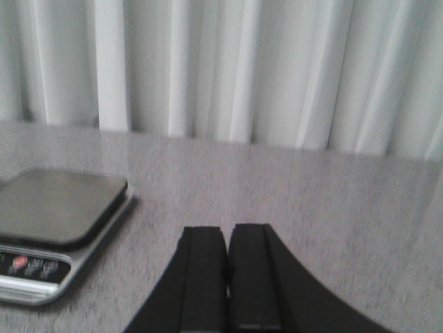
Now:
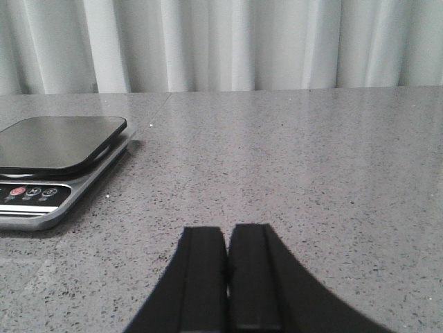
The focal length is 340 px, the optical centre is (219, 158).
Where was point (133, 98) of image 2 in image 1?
[133, 140]
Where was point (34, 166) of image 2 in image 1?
[37, 235]
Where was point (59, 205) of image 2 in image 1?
[59, 283]
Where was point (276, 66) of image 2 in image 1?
[273, 122]
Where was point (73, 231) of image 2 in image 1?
[70, 307]
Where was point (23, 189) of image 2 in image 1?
[26, 259]
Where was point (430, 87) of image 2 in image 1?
[414, 160]
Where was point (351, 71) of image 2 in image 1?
[342, 135]
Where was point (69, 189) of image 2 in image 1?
[70, 263]
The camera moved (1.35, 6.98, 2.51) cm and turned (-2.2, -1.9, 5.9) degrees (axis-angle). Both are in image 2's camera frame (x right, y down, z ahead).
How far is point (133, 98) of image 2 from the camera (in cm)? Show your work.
In image 1: (133, 140)
Lens distortion: small
Corrected for the turn = (133, 140) rotated by (2.2, 1.9, -5.9) degrees = (143, 135)
Shift in y = 135 - 98 = 37 px
Pixels from centre = 135 - 158 = -23 px
Depth = (focal length * move down - pixels from centre * move ahead) / shift = (340 * 6.98 - (-23) * 2.51) / 37 = (2373.2 - (-57.73)) / 37 = 2430.93 / 37 = 65.7 cm
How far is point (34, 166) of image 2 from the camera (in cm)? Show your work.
In image 1: (37, 235)
Lens distortion: small
Corrected for the turn = (37, 235) rotated by (2.2, 1.9, -5.9) degrees = (61, 237)
Shift in y = 237 - 166 = 71 px
Pixels from centre = 237 - 158 = 79 px
Depth = (focal length * move down - pixels from centre * move ahead) / shift = (340 * 6.98 - 79 * 2.51) / 71 = (2373.2 - 198.29) / 71 = 2174.91 / 71 = 30.6 cm
